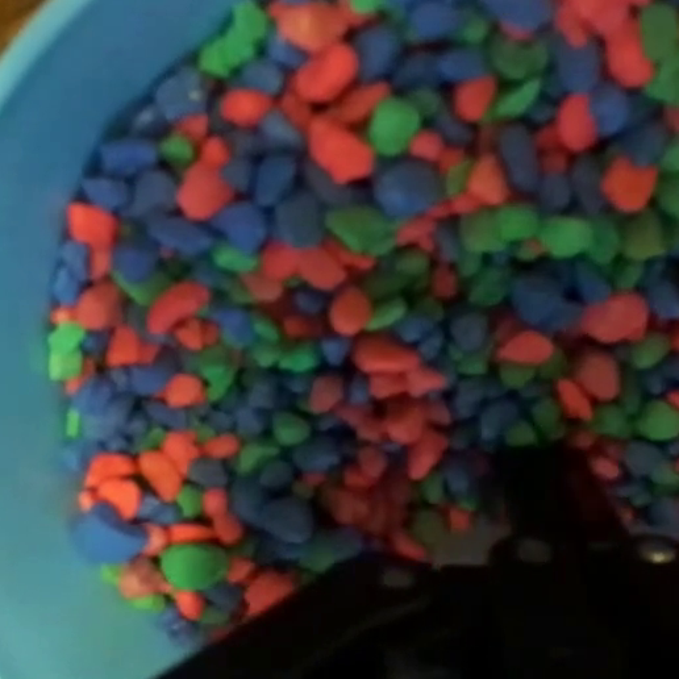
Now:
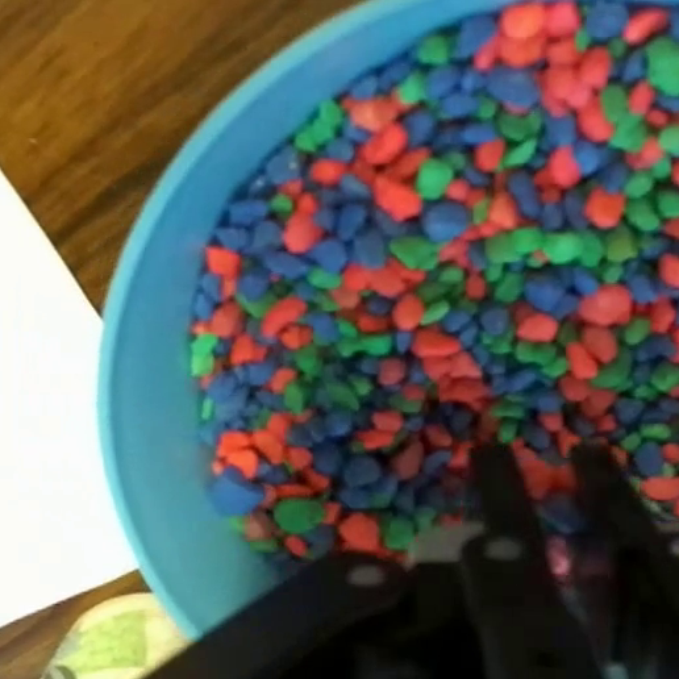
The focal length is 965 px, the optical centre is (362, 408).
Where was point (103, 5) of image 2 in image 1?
out of view
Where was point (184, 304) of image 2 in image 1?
[39, 280]
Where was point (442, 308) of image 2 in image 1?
[397, 309]
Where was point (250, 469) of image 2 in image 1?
[130, 505]
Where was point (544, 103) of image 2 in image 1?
[558, 24]
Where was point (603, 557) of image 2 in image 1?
on the gripper
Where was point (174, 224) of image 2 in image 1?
[5, 163]
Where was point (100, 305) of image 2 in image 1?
out of view
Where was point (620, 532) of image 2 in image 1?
on the gripper
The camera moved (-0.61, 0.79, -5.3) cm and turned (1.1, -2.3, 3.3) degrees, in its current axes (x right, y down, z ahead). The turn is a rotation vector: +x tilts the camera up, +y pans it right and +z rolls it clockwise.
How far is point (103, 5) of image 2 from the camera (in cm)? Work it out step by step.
In image 1: out of view, so can't triangulate
Estimated depth ~ 21.0 cm
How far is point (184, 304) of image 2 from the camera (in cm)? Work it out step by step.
In image 1: (39, 280)
Lens distortion: small
Without the rotation = (39, 280) rotated by (-1.1, 2.3, -3.3) degrees = (76, 318)
Parallax in x = 76 - 184 = -108 px
Pixels from centre = 76 - 362 = -286 px
Depth = (focal length * move right - pixels from centre * move ahead) / parallax = (965 * (-0.61) - (-286) * (-5.3)) / (-108) = (-588.65 - 1515.8) / (-108) = -2104.45 / (-108) = 19.5 cm
